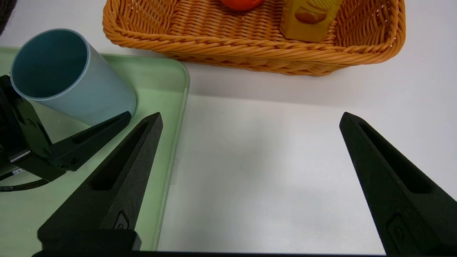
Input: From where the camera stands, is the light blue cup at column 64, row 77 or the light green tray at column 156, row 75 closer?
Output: light blue cup
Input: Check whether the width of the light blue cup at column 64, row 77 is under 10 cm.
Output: Yes
